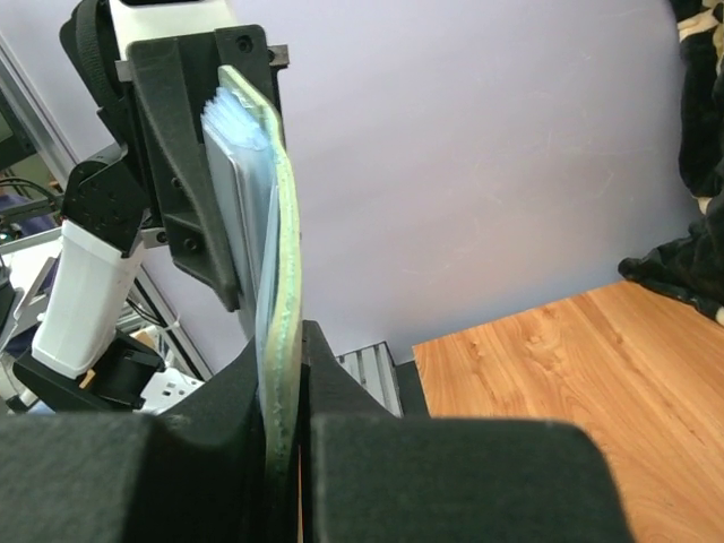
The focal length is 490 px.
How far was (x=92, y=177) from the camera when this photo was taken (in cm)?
30.3

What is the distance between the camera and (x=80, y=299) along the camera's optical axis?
379 mm

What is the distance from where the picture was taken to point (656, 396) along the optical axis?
0.565 meters

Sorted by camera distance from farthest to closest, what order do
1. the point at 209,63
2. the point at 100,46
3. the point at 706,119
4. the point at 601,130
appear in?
the point at 601,130
the point at 706,119
the point at 100,46
the point at 209,63

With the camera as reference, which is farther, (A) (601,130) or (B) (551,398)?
(A) (601,130)

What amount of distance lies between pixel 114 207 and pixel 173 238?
0.127 m

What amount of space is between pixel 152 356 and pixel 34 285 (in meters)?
0.140

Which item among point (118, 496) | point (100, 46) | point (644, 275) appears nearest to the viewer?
point (118, 496)

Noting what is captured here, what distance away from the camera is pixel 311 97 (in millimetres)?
611

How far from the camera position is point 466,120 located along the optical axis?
64.4cm

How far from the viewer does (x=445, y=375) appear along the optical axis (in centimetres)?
69.5

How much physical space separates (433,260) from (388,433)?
0.710 m

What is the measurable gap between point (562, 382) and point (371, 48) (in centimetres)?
47.1

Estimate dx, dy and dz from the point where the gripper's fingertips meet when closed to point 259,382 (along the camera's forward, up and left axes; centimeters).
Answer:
(-5.9, -0.2, -0.2)

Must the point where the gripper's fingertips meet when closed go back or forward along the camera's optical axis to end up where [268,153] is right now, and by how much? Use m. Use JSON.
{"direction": "back", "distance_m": 0.020}

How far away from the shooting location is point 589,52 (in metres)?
0.618

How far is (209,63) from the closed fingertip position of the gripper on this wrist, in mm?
133

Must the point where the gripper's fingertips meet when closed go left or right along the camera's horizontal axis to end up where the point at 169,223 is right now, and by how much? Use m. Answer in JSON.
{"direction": "left", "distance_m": 0.069}

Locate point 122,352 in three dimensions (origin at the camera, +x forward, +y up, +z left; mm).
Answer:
(469, -82, 242)

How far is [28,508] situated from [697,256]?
28.48 inches

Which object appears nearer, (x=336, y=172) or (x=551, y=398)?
(x=551, y=398)

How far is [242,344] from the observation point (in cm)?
77.0

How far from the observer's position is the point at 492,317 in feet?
2.586

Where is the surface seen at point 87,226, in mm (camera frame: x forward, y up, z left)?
(331, 32, 197)

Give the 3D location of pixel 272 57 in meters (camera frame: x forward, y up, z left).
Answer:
(0.217, 0.097, 0.041)

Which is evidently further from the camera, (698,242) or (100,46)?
(698,242)

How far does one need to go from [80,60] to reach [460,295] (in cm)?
60.9
